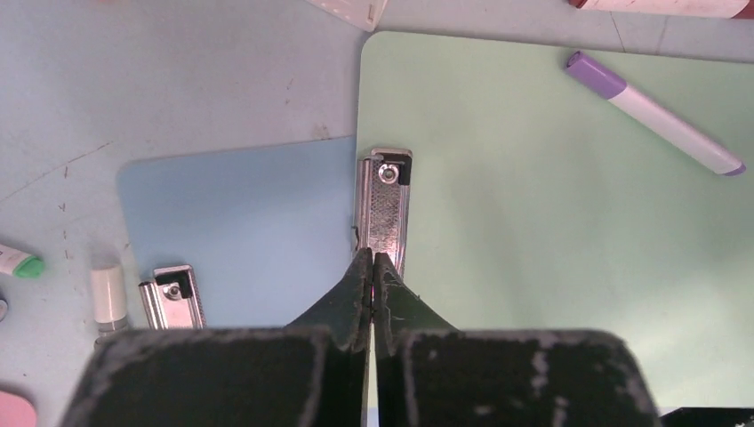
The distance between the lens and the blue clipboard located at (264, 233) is 215 mm.
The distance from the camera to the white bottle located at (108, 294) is 204 mm.
